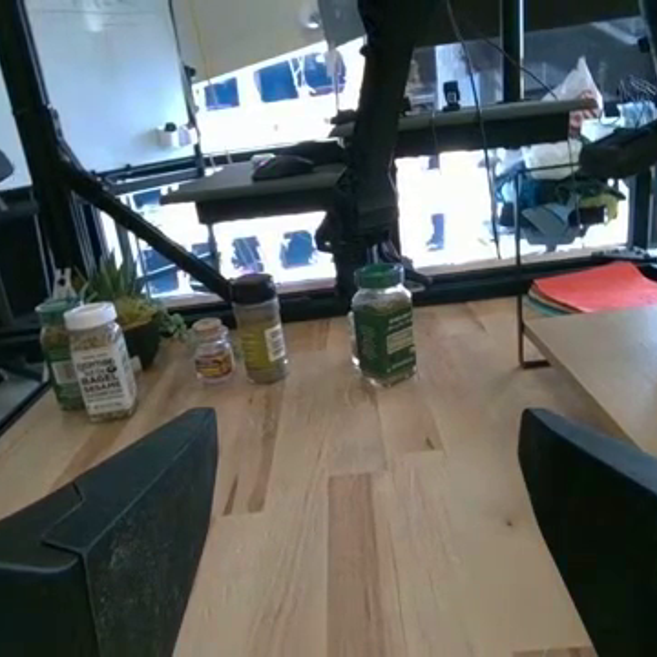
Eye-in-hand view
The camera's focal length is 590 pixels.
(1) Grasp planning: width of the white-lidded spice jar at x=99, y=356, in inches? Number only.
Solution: 1.9
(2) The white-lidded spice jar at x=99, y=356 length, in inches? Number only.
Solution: 4.4
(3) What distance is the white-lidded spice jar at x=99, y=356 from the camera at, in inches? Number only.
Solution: 21.6
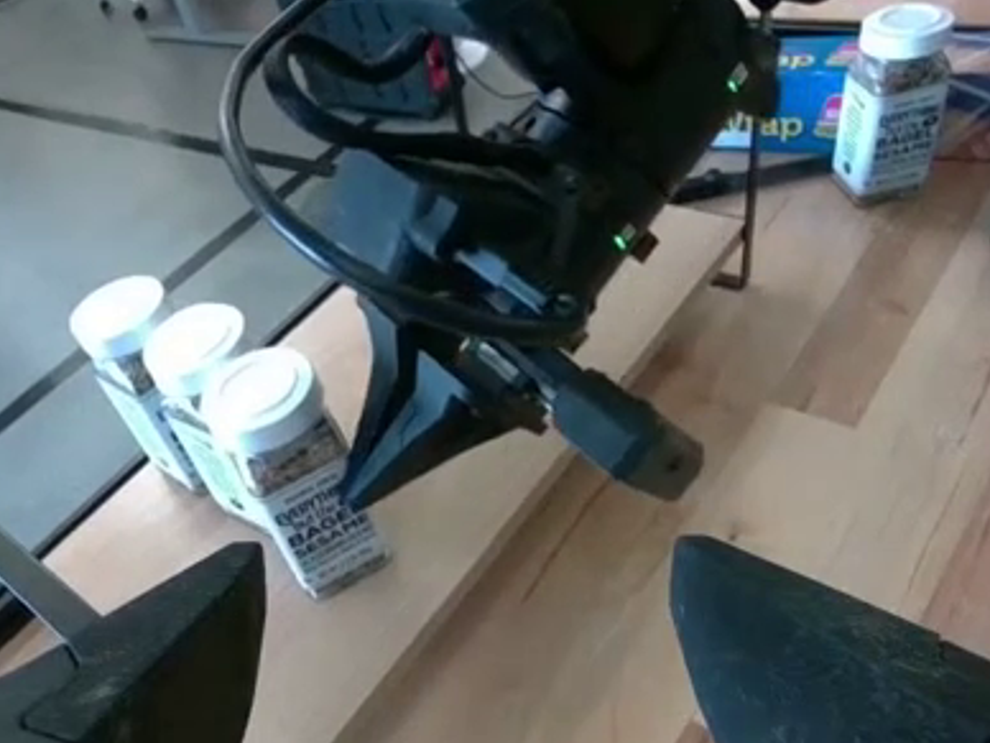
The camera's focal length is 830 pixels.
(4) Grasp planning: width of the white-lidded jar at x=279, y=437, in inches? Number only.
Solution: 1.7
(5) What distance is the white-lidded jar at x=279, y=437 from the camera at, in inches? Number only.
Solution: 11.7
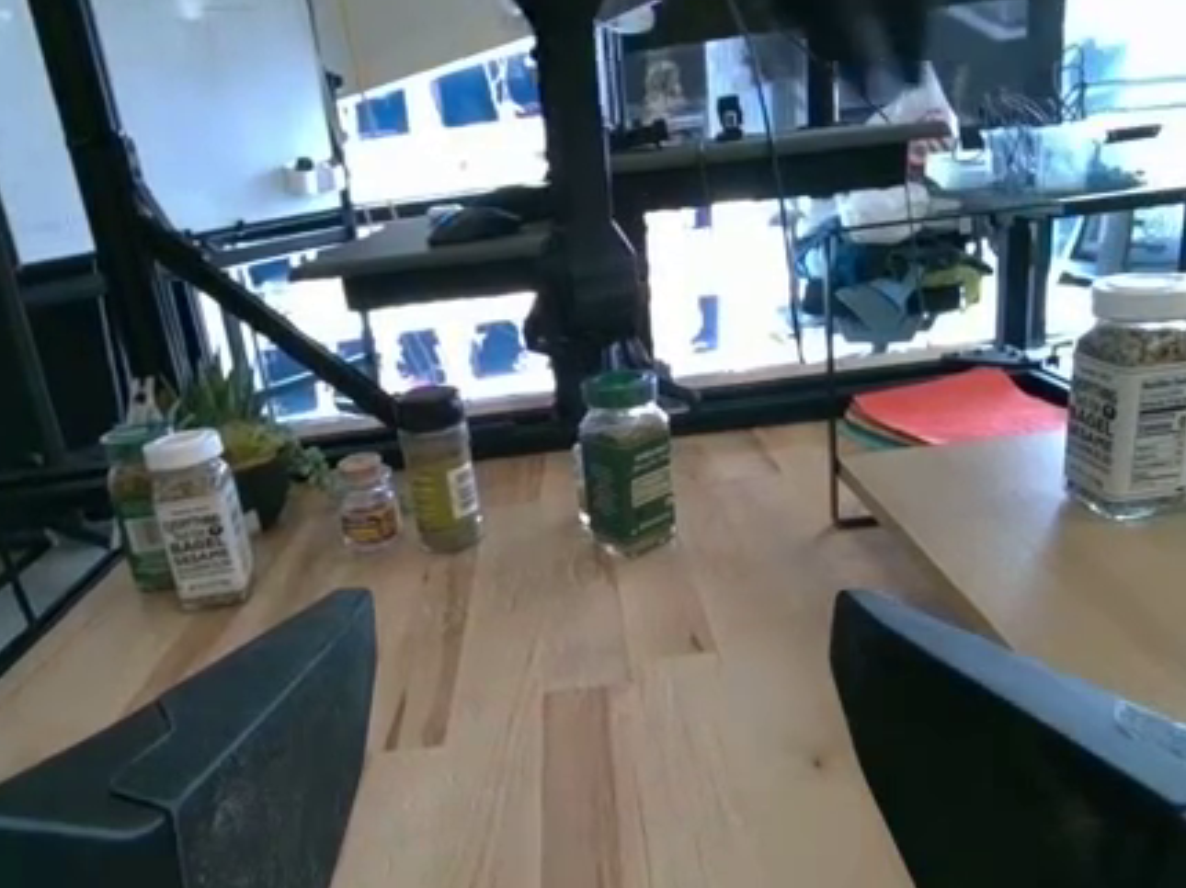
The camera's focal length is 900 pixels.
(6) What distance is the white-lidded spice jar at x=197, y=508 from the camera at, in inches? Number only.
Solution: 21.6
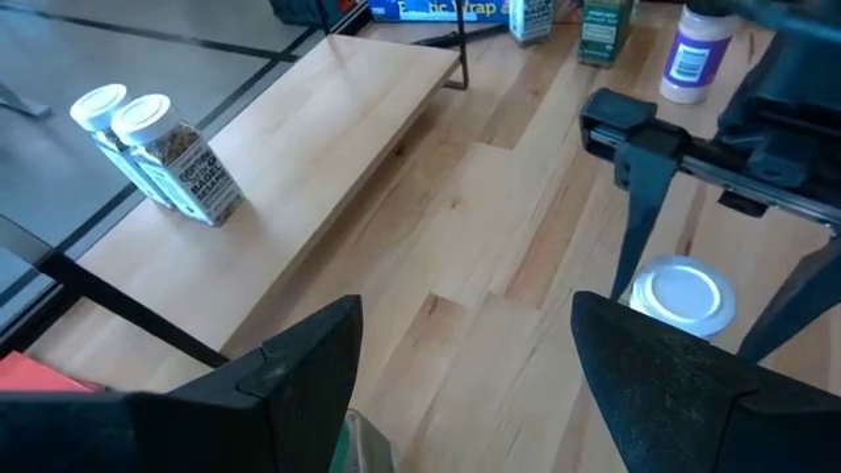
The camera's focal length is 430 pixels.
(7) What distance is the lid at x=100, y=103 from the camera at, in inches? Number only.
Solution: 12.9
